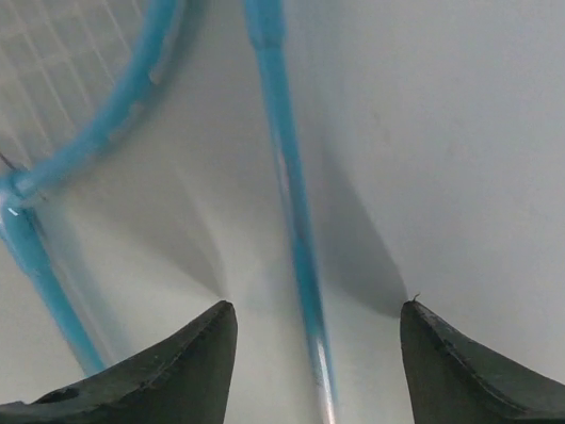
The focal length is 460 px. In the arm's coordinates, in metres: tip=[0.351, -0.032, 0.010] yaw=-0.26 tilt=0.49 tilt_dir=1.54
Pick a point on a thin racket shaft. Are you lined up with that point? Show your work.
Thin racket shaft: at (287, 159)
Where the gripper would land: (318, 303)
Gap right in the picture: about -0.008 m
Gap up in the picture: about 0.047 m
Picture right, in the arm's axes = (cos(yaw), sin(yaw)) = (cos(-0.26), sin(-0.26)) = (0.966, -0.257)
Picture up, in the arm's axes = (-sin(yaw), cos(yaw)) = (0.257, 0.966)
Move = gap right * picture right + gap up * picture up = -0.008 * (0.966, -0.257) + 0.047 * (0.257, 0.966) = (0.004, 0.047) m
New position = tip + move = (0.351, -0.032) + (0.004, 0.047) = (0.355, 0.015) m
Length of the move = sqrt(0.004^2 + 0.047^2) = 0.047 m
Lined up (within 0.02 m)? 0.047 >= 0.02, so no
